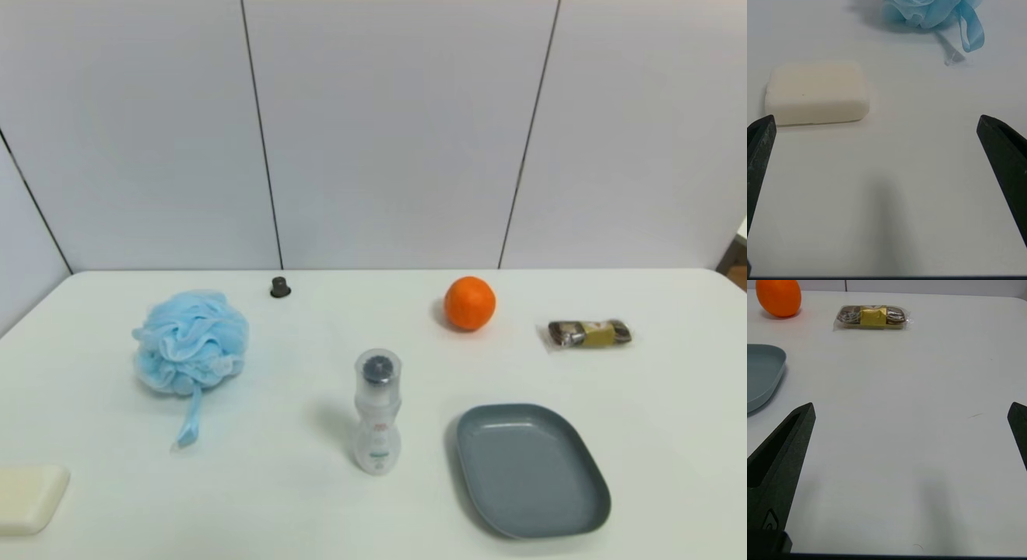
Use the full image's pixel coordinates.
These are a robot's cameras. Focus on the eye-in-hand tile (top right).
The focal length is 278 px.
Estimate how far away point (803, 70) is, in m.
0.245
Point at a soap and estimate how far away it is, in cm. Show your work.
Pixel: (817, 92)
Endpoints: (764, 96), (868, 89)
Size in pixels = √((868 − 764)² + (96 − 89)²) = 104 px
Real size ≈ 8.5 cm
Depth = focal length × real size / size in pixels = 278 × 8.5 / 104 = 22.7 cm
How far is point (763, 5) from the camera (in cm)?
41.0
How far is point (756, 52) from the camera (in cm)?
32.1
